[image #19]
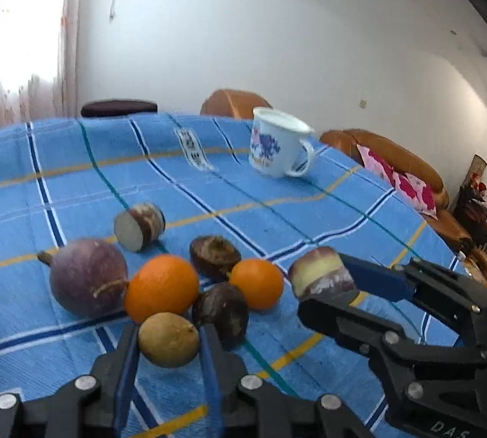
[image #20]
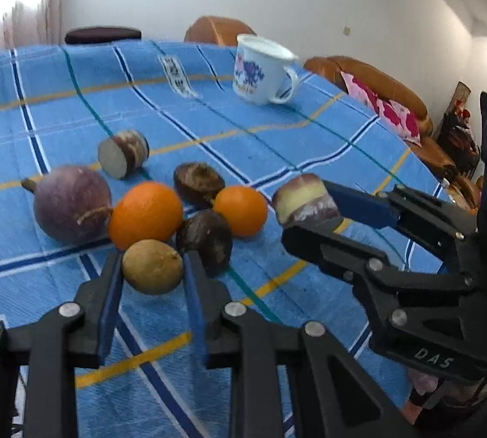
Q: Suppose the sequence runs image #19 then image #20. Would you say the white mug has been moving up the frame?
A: yes
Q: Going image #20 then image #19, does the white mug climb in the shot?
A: no
